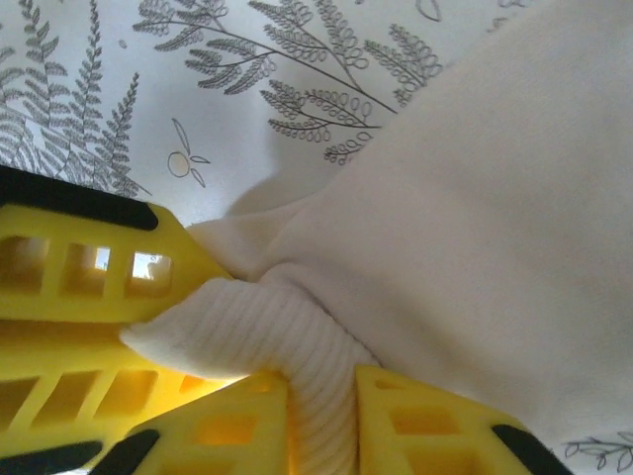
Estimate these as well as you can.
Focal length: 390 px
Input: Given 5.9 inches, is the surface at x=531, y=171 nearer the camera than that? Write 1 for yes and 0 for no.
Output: 1
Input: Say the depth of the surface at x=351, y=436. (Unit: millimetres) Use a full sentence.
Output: The surface at x=351, y=436 lies at roughly 84 millimetres from the camera.
